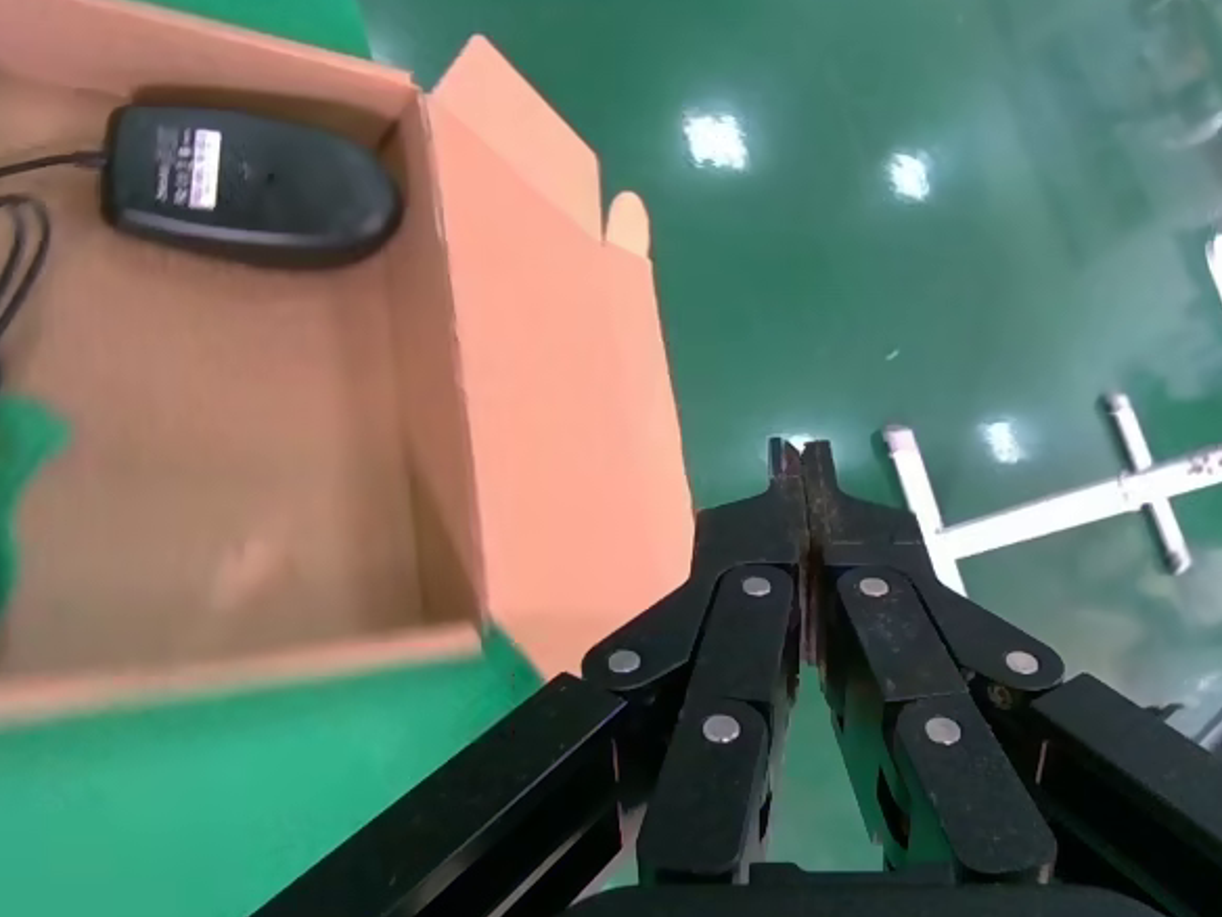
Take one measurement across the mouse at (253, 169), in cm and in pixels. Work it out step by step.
True span ≈ 6.1 cm
Opposite edges: (234, 258), (265, 115)
Span in the image = √((265 − 234)² + (258 − 115)²) = 146 px
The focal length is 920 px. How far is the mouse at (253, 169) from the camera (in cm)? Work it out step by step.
Depth = focal length × true span ÷ span in the image = 920 × 6.1 ÷ 146 = 38.4 cm
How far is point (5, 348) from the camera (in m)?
0.318
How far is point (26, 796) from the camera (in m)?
0.278
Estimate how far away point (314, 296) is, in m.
0.393
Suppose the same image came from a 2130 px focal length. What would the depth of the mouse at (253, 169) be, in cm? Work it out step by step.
Depth = focal length × true span ÷ span in the image = 2130 × 6.1 ÷ 146 = 89.0 cm
